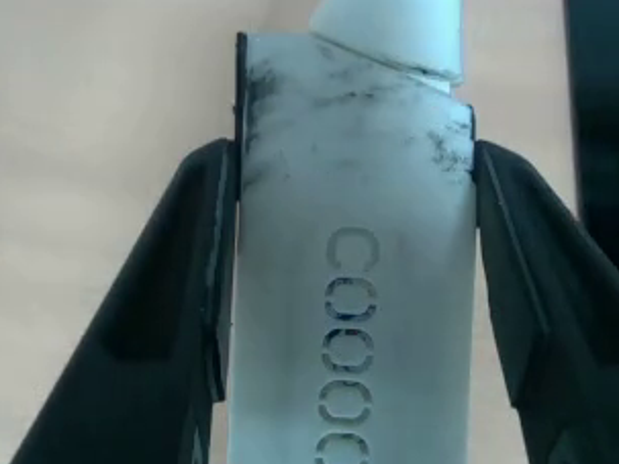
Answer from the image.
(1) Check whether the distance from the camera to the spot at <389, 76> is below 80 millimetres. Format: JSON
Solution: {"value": false}
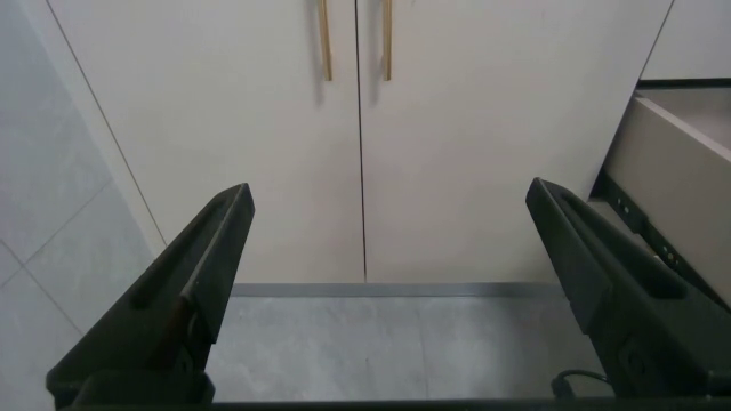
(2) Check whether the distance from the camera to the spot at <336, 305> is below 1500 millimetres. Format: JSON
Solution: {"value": true}
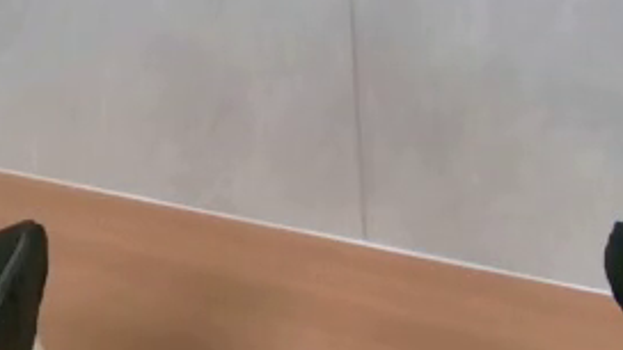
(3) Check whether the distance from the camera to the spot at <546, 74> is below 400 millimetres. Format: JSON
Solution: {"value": false}
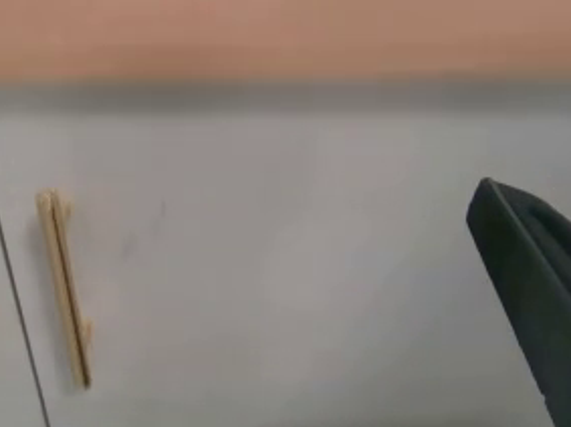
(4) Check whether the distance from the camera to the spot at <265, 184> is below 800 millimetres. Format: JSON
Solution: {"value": true}
